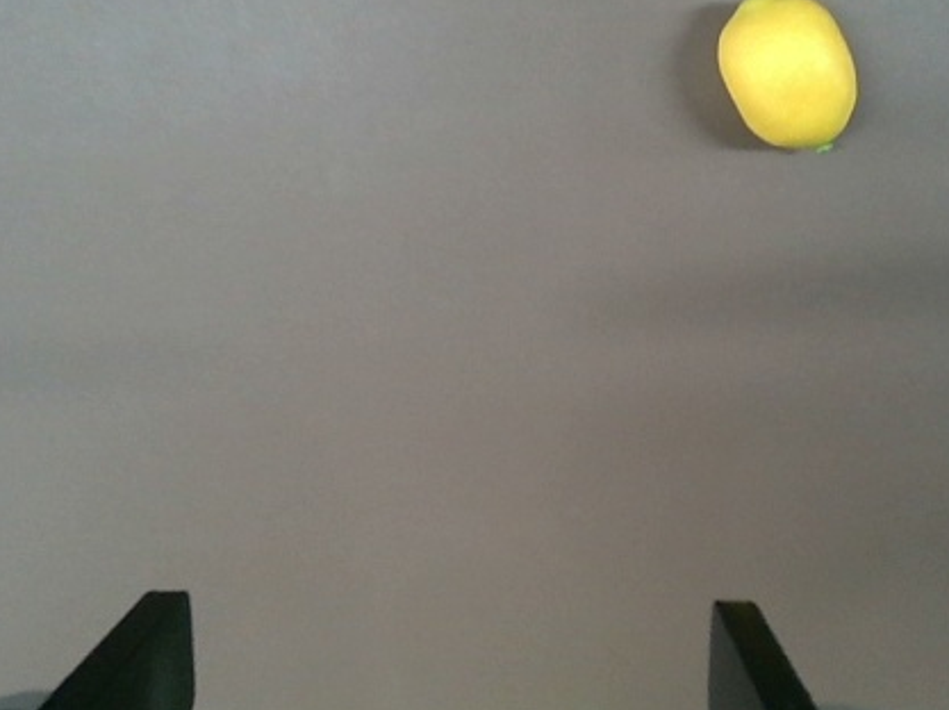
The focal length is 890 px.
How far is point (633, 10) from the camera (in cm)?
48.7
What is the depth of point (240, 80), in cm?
50.3
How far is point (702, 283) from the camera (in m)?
0.529
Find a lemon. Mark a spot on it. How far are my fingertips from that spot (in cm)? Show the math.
Where the fingertips would meet: at (452, 643), depth ≈ 16.4 cm
Lemon: at (786, 62), depth ≈ 43.5 cm
Forward = object depth - fingertip depth = 43.5 - 16.4 = 27.1 cm
Right of the fingertips ≈ 14.8 cm
Down from the fingertips ≈ -18.5 cm
Distance = √(forward² + right² + down²) = √(27.1² + 14.8² + (-18.5)²) = 36.0 cm
